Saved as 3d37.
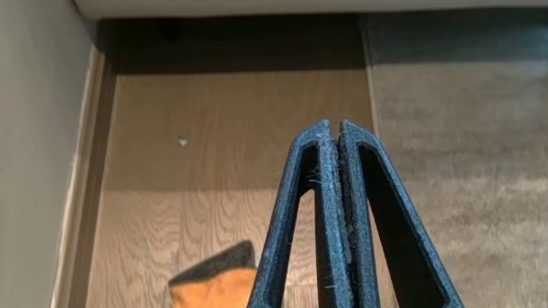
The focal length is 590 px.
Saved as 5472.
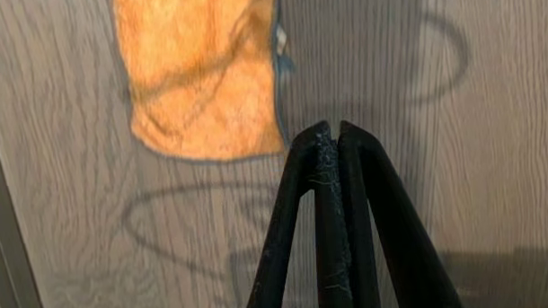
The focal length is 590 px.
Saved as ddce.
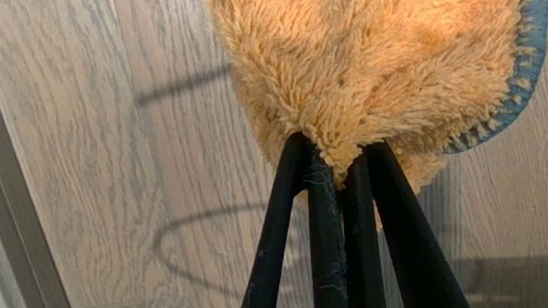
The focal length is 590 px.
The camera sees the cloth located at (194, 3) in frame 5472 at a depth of 429 millimeters.
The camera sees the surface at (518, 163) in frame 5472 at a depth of 490 millimeters.
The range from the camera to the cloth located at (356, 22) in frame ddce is 130 millimeters.
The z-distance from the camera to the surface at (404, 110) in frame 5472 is 476 millimeters.
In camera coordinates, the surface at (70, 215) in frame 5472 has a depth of 523 millimeters.
